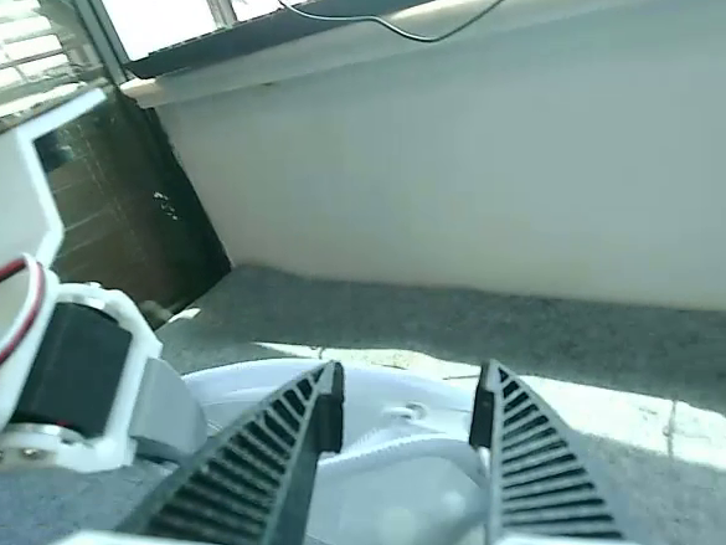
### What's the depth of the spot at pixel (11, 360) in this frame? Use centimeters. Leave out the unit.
13.8

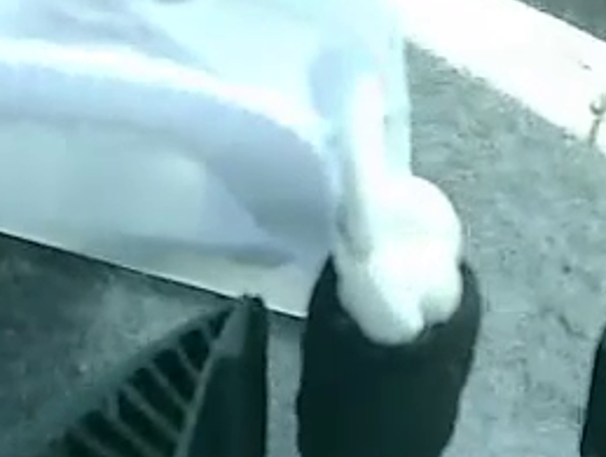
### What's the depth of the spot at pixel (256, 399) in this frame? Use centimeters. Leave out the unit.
12.9

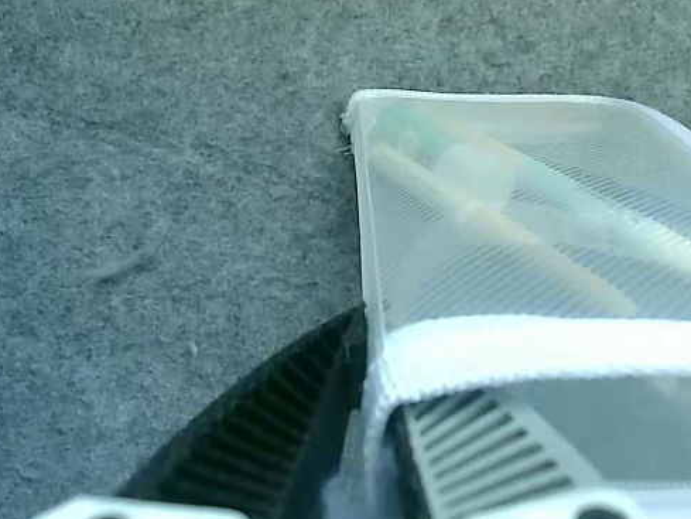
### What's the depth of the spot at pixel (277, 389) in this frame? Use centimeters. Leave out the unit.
11.2

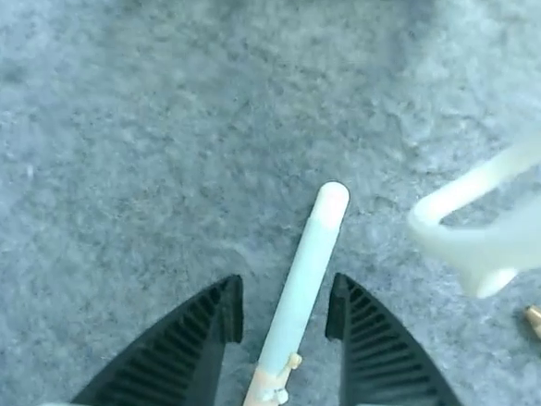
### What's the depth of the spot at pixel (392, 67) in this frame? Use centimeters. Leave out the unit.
15.5

